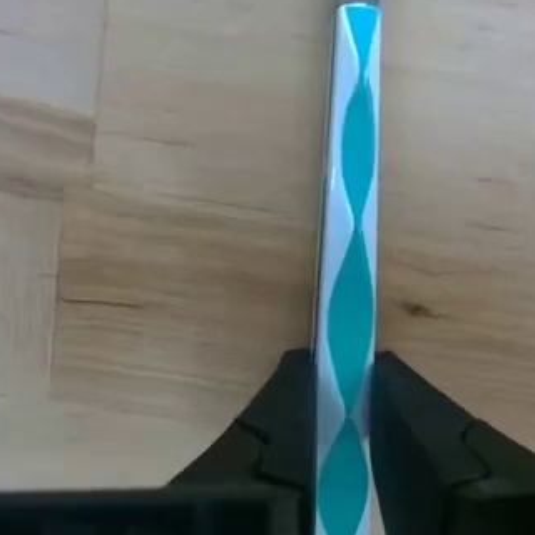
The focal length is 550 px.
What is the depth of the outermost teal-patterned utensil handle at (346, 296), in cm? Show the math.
Actual size ≈ 1.0 cm
Edge pixels: (318, 296), (375, 297)
Size in the image = √((375 − 318)² + (297 − 296)²) = 57 px
Distance = focal length × actual size ÷ size in the image = 550 × 1.0 ÷ 57 = 9.6 cm
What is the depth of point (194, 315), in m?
0.12
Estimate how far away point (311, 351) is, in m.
0.11
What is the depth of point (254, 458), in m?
0.06
